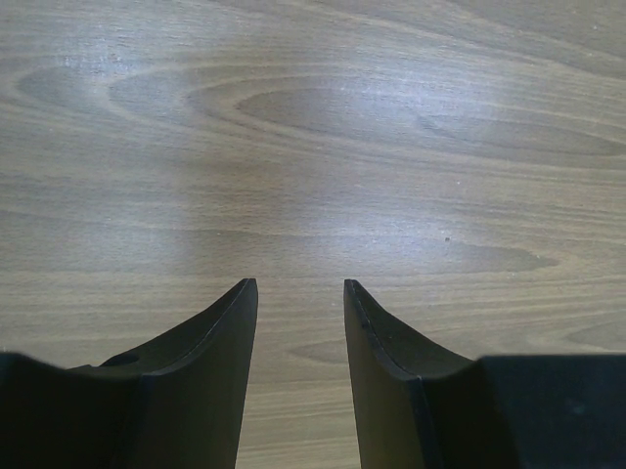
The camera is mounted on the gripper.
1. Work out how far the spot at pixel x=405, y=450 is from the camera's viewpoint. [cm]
5.8 cm
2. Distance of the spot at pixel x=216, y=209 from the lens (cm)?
20.1 cm
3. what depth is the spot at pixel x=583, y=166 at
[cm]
24.1 cm
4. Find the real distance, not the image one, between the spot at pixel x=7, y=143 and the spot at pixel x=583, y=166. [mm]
317 mm
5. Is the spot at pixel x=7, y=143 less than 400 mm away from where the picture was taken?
Yes
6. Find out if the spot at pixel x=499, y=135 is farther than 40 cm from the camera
No
